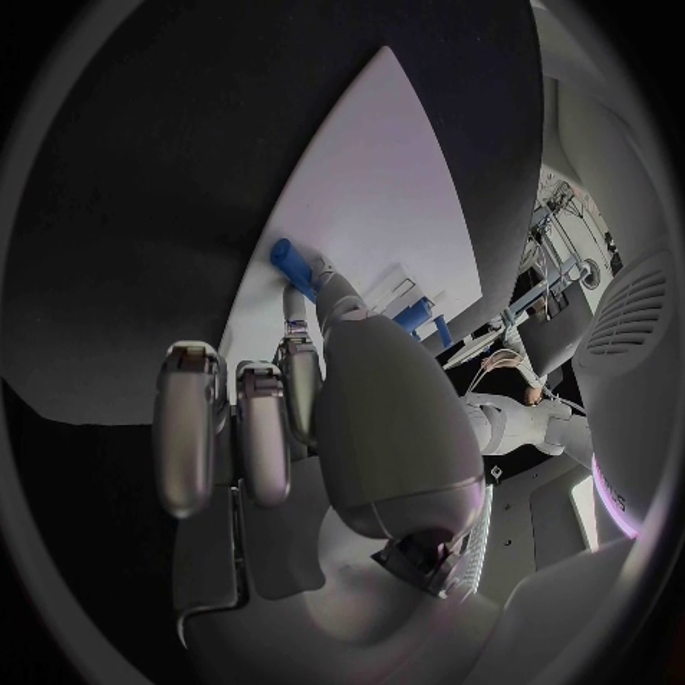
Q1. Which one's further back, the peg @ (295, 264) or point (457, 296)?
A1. Point (457, 296)

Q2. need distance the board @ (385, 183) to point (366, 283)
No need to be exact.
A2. 79 mm

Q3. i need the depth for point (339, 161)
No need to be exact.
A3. 78 mm

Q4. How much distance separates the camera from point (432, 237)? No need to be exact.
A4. 147 mm

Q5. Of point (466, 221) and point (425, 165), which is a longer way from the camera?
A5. Point (466, 221)

